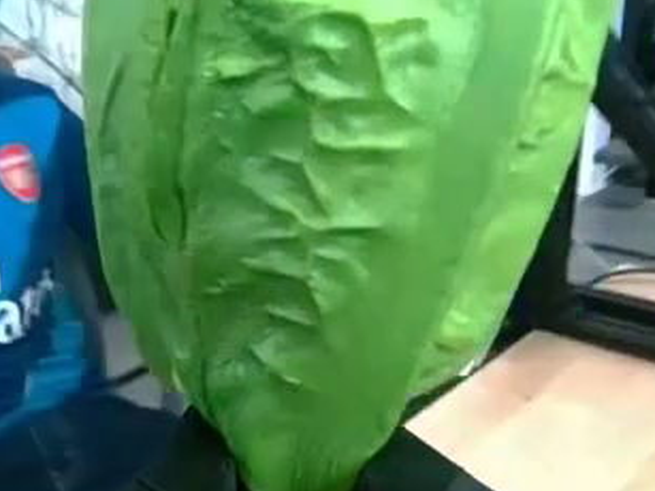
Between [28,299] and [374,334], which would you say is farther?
[28,299]

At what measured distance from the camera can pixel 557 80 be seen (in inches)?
3.09

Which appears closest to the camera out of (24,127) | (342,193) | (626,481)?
(342,193)

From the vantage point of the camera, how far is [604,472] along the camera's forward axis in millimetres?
468

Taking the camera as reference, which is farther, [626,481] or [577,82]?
[626,481]

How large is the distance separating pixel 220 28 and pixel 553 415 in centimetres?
51.8

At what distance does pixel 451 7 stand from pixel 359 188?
18 mm

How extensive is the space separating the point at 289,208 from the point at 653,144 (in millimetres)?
534

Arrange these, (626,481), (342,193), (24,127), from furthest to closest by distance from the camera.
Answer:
1. (24,127)
2. (626,481)
3. (342,193)

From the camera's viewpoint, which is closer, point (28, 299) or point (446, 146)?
point (446, 146)

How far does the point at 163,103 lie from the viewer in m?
0.072

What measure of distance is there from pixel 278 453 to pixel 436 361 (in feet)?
0.071

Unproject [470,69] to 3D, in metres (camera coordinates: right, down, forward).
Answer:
(0.013, -0.016, 0.070)

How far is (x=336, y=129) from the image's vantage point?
0.069m

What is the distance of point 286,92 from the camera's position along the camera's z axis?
0.068 metres

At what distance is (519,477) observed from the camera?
1.534 feet

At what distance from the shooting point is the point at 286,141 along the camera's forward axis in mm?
69

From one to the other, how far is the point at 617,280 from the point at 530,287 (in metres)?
0.136

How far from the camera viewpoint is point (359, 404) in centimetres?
7.7

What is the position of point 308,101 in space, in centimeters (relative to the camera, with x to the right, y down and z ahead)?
(-0.2, -1.4, 6.8)

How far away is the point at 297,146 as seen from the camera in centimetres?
6.9

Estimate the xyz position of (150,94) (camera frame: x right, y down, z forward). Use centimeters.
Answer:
(-1.9, -1.6, 7.3)
